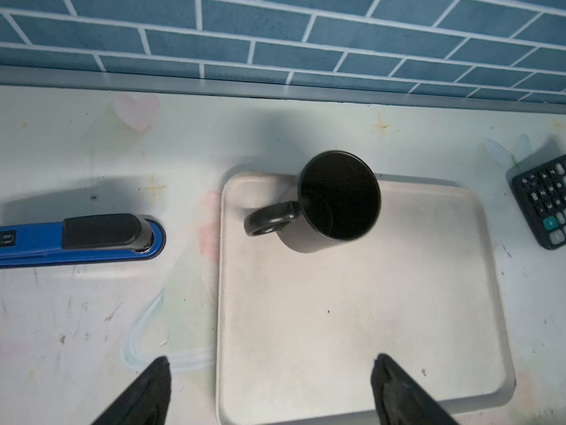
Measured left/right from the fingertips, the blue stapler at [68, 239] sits 0.17 metres to the left.
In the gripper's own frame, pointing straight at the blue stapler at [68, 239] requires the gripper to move down.
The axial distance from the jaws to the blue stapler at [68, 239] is 0.12 metres.
